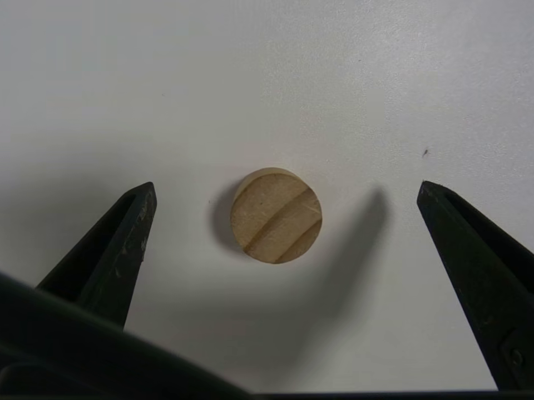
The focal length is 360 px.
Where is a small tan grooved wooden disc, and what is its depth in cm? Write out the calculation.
Location: (275, 213)
Edges: (251, 256), (298, 177)
Size in pixels = sqrt((298 - 251)**2 + (256 - 177)**2) = 92 px
Physical size ~ 3.2 cm
Depth = focal length * physical size / size in pixels = 360 * 3.2 / 92 = 12.5 cm
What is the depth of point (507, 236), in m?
0.090
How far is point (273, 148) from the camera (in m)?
0.140
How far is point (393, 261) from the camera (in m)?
0.150
